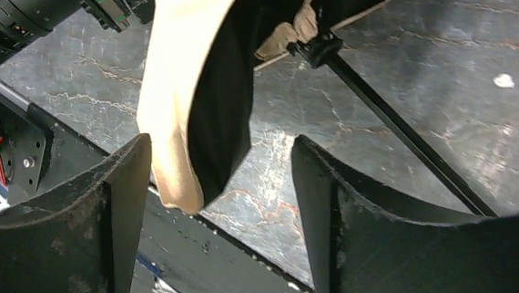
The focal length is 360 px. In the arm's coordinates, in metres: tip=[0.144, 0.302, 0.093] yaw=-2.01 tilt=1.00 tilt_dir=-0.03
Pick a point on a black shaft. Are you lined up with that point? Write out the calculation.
Black shaft: pixel (378, 105)
Going straight down, the gripper lands at: (221, 143)
Gap right in the picture ≈ 0.050 m
Gap up in the picture ≈ 0.014 m
Picture right, in the arm's axes = (cos(yaw), sin(yaw)) = (cos(-2.01), sin(-2.01)) = (-0.425, -0.905)
Picture up, in the arm's axes = (-sin(yaw), cos(yaw)) = (0.905, -0.425)
Move = gap right × picture right + gap up × picture up = 0.050 × (-0.425, -0.905) + 0.014 × (0.905, -0.425) = (-0.009, -0.051) m
Goal = tip + move = (0.144, 0.302) + (-0.009, -0.051) = (0.135, 0.251) m
Length of the move = √((-0.009)² + (-0.051)²) = 0.052 m
Lined up (within 0.02 m)? 0.052 ≥ 0.02, so no
